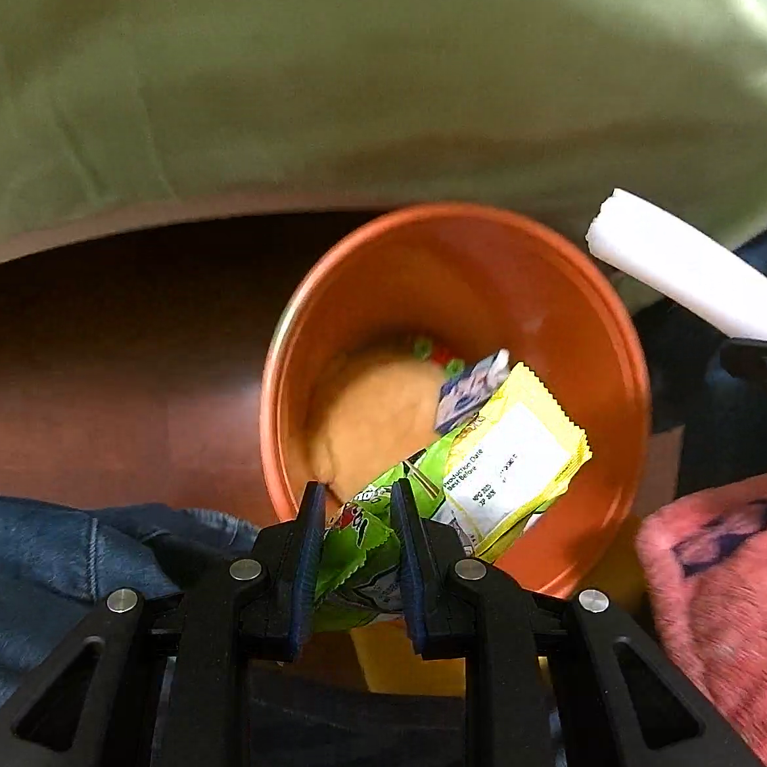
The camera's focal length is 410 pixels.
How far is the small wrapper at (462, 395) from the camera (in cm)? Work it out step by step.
True size ≈ 7.3 cm
Edge pixels: (436, 413), (508, 365)
Size in the image = √((508 - 436)² + (413 - 365)²) = 87 px
Distance from the camera = focal length · true size / size in the image = 410 · 7.3 / 87 = 34.4 cm
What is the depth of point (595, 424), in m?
0.26
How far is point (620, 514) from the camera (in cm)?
21.1
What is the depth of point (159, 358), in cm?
43.7
